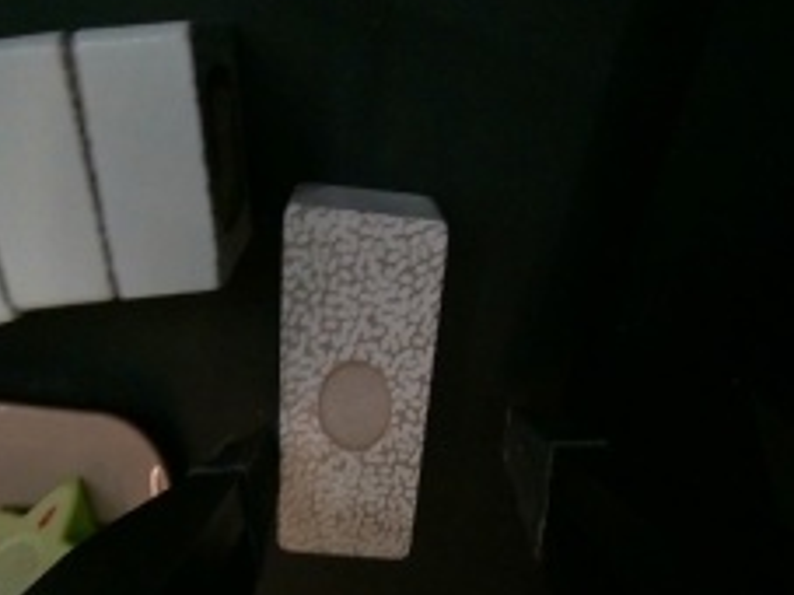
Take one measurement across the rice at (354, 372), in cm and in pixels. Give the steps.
Physical size ≈ 3.5 cm
Endpoints: (285, 371), (428, 374)
Apparent size = sqrt((428 - 285)^2 + (374 - 371)^2) = 143 px
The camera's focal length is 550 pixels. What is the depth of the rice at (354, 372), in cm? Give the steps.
Distance from the camera = focal length * physical size / apparent size = 550 * 3.5 / 143 = 13.5 cm
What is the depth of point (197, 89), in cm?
10.4
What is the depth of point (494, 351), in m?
0.157
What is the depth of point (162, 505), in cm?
10.0
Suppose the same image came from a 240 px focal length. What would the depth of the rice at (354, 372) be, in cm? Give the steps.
Distance from the camera = focal length * physical size / apparent size = 240 * 3.5 / 143 = 5.9 cm
